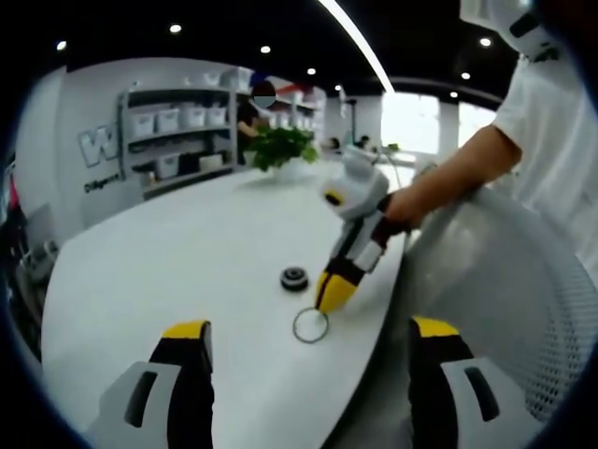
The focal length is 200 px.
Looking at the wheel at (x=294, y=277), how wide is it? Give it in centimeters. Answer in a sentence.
The wheel at (x=294, y=277) is approximately 4.0 centimeters in width.
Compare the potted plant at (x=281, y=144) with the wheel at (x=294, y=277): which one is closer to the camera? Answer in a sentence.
Looking at the potted plant at (x=281, y=144) and the wheel at (x=294, y=277), the camera sits closer to the wheel.
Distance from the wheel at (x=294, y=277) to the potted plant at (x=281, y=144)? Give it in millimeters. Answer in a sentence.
The distance separating the potted plant at (x=281, y=144) and the wheel at (x=294, y=277) is roughly 724 millimeters.
